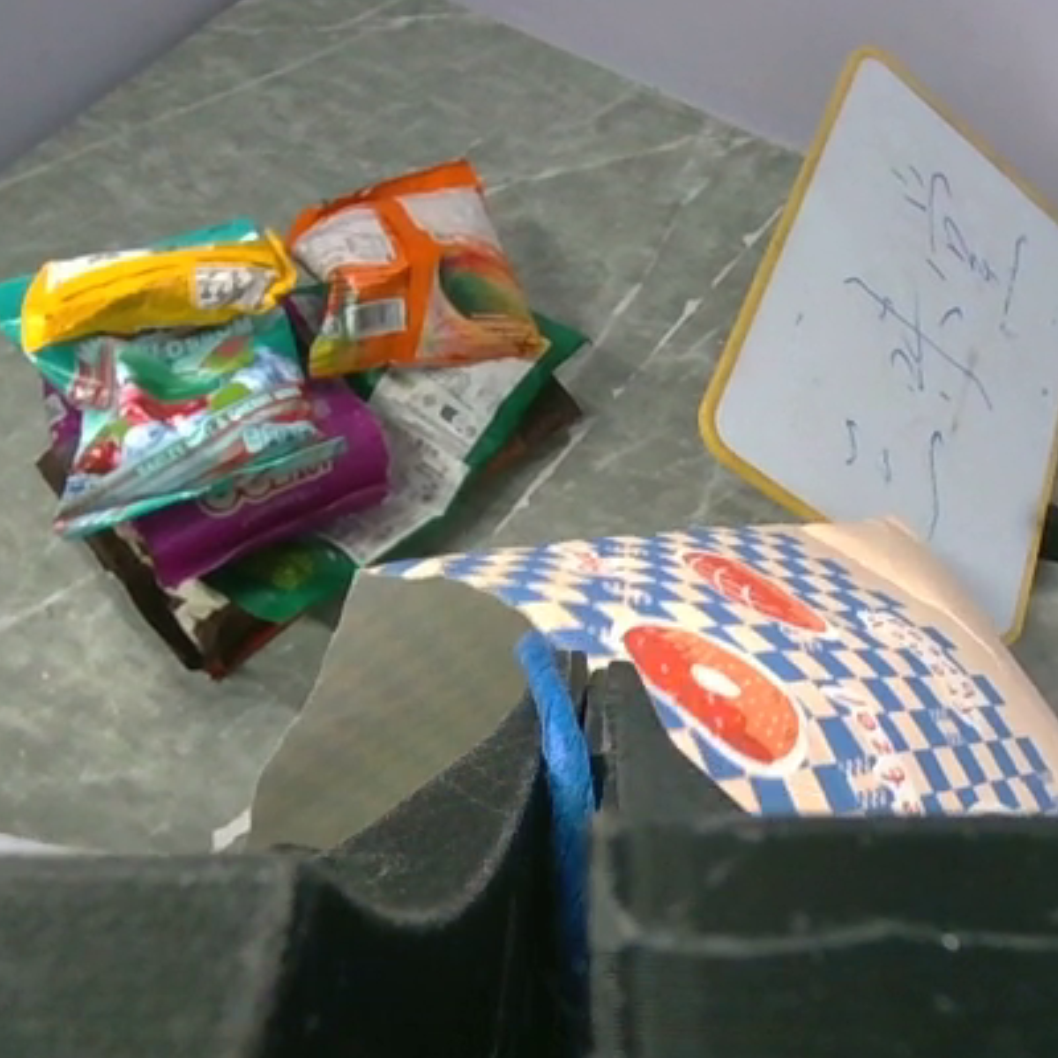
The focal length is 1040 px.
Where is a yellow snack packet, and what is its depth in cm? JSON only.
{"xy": [199, 286], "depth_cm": 50.5}
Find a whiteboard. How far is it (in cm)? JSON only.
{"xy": [892, 384], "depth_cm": 53.7}
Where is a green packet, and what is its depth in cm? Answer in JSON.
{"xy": [445, 419], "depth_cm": 58.7}
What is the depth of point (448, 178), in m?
0.642
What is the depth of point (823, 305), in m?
0.525
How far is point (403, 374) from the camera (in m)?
0.580
